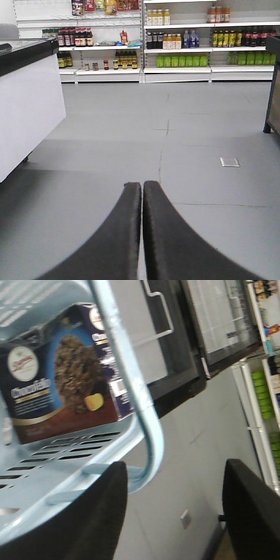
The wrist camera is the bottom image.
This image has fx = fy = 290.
For alignment with the cookies at <61, 379>, the direction of travel is left.
From the fingertips, the distance to the light blue basket at <55, 472> comes to 6.8 inches.
Along the tool axis, the cookies at <61, 379> sits beyond the tool tip by 7.8 inches.
